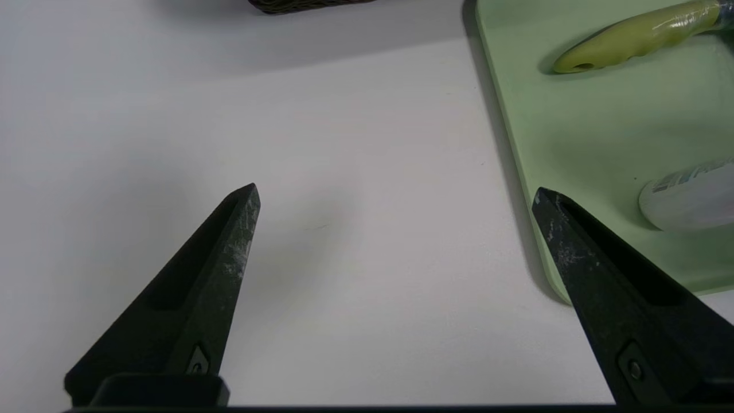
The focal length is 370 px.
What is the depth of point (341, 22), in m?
0.30
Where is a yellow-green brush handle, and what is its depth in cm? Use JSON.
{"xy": [654, 30], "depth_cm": 26.4}
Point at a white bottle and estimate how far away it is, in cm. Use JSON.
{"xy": [686, 199], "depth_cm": 22.5}
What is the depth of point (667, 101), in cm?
28.3
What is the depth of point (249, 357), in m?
0.25
